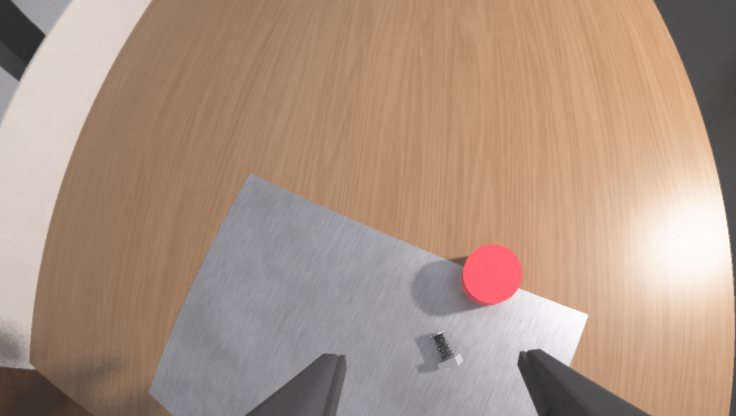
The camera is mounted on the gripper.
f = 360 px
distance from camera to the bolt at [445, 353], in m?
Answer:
0.282 meters.
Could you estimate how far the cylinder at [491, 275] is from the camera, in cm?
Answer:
27.3 centimeters.
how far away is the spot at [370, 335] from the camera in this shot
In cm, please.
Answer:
31.2 centimeters.
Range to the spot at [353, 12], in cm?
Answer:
45.1 centimeters.
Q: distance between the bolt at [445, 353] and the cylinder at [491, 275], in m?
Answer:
0.078 meters.
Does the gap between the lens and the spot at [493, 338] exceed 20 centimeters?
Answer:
Yes.
